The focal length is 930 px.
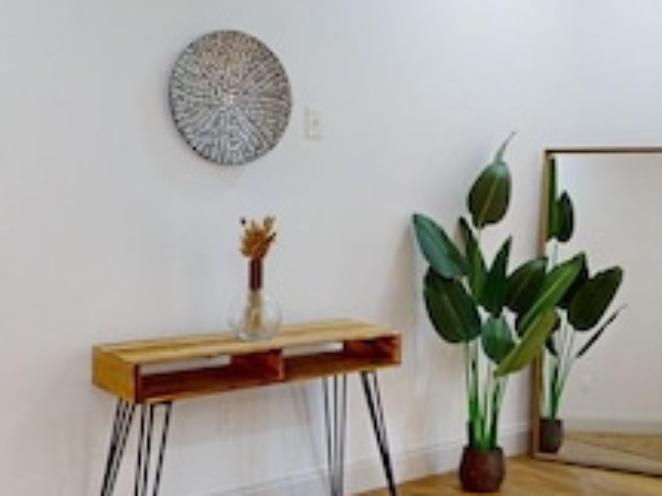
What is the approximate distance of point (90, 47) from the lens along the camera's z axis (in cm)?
324

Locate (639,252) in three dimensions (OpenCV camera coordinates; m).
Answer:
(1.46, 0.02, 4.38)

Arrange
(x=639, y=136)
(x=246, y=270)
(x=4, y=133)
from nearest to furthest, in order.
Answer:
(x=4, y=133) → (x=246, y=270) → (x=639, y=136)

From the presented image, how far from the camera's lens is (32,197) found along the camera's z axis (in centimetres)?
315

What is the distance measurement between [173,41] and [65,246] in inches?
33.4

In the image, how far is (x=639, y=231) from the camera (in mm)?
4386

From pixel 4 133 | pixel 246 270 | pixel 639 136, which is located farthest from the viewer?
pixel 639 136

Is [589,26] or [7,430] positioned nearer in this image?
[7,430]

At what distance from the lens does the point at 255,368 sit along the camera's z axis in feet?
10.9

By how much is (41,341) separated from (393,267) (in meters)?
1.57

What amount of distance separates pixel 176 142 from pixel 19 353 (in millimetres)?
923

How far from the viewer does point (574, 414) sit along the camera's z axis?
178 inches

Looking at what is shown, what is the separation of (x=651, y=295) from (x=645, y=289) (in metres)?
0.04

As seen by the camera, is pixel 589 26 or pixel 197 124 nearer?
pixel 197 124

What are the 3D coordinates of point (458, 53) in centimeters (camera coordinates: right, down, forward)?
(59, -90, 425)

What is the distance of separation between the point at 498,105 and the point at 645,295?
1.13 meters

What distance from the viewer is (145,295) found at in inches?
135

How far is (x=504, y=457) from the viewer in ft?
14.0

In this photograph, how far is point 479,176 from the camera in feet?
13.8

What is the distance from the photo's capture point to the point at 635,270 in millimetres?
4386

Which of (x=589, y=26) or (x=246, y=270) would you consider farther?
(x=589, y=26)

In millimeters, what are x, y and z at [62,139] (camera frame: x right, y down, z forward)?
(-914, -377, 3202)

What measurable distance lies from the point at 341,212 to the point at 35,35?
4.69 ft
